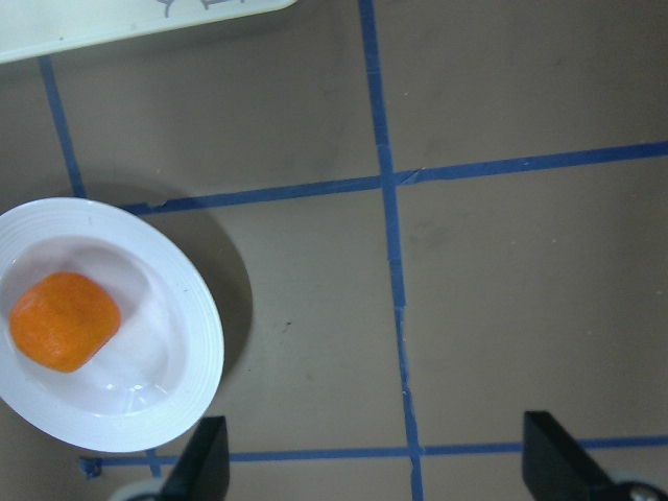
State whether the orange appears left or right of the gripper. left
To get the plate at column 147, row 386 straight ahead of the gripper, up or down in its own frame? down
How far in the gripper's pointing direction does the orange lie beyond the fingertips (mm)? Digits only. 188
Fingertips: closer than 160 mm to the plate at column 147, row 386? Nope
